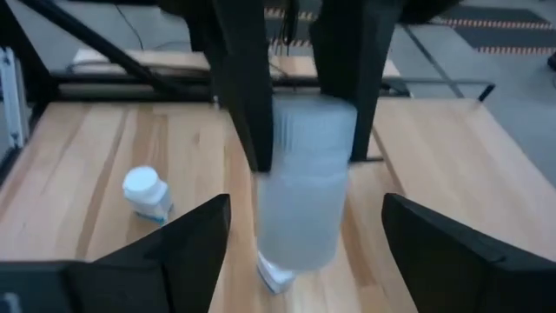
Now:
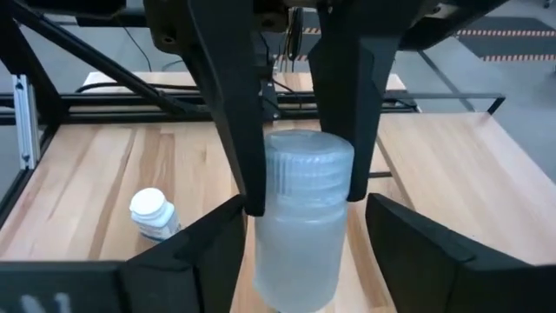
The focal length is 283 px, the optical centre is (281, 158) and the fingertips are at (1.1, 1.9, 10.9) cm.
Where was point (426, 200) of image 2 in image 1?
[417, 186]
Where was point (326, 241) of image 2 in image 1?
[328, 201]
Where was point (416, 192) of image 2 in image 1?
[407, 178]
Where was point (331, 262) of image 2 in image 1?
[331, 225]
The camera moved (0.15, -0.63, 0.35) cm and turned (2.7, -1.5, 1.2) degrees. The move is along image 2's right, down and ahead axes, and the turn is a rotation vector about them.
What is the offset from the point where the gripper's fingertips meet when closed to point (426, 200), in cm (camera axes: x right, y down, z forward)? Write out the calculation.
In image 1: (417, 186)
Lens distortion: small
Corrected for the turn = (417, 186) rotated by (-2.7, 1.5, -1.2) degrees = (428, 197)
Parallax in y = 197 - 200 = -3 px, too small to triangulate
Estimated depth ≈ 31.3 cm
Right of the camera ≈ 16.2 cm
Down from the camera ≈ 4.7 cm
From the fingertips = (right, down, depth) - fingertips = (16.2, 4.7, 31.3) - (1.1, 1.9, 10.9) = (15.1, 2.8, 20.4) cm
Between the fingers? no
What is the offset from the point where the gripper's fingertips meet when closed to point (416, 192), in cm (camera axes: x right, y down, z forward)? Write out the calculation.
In image 1: (407, 178)
Lens distortion: small
Corrected for the turn = (407, 178) rotated by (-2.7, 1.5, -1.2) degrees = (417, 189)
Parallax in y = 189 - 192 = -3 px, too small to triangulate
Estimated depth ≈ 31.9 cm
Right of the camera = (x - centre x) * depth / focal length = (416 - 281) * 31.9 / 283 = 15.2 cm
Down from the camera = (y - centre y) * depth / focal length = (192 - 158) * 31.9 / 283 = 3.8 cm
From the fingertips = (right, down, depth) - fingertips = (15.2, 3.8, 31.9) - (1.1, 1.9, 10.9) = (14.1, 1.9, 21.0) cm
Between the fingers? no
